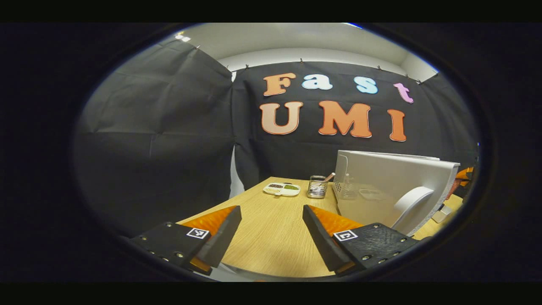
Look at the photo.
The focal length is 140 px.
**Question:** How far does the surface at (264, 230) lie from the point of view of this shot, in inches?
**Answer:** 12.9 inches

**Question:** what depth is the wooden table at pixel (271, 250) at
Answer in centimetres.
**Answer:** 23.9 centimetres

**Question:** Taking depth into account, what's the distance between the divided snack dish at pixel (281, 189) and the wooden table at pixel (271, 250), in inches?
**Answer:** 17.1 inches

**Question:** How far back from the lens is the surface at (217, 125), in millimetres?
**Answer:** 981 millimetres

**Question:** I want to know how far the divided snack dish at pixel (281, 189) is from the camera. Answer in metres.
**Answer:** 0.668 metres

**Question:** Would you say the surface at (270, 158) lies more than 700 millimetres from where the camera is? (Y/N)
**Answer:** Y

